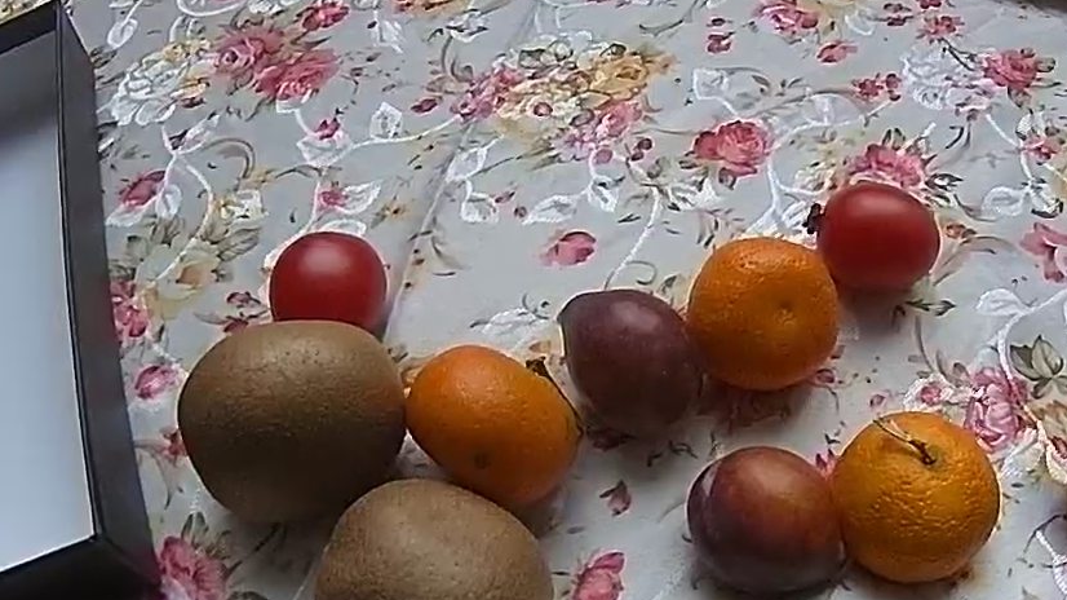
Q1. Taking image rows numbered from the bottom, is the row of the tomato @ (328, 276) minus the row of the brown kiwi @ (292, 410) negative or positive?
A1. positive

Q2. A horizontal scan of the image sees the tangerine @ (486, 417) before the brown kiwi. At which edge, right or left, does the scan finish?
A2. left

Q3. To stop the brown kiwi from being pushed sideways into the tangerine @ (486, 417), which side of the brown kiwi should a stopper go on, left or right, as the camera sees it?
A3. right

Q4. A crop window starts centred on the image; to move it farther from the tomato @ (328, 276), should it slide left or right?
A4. right

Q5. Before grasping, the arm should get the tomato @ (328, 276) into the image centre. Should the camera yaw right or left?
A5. left

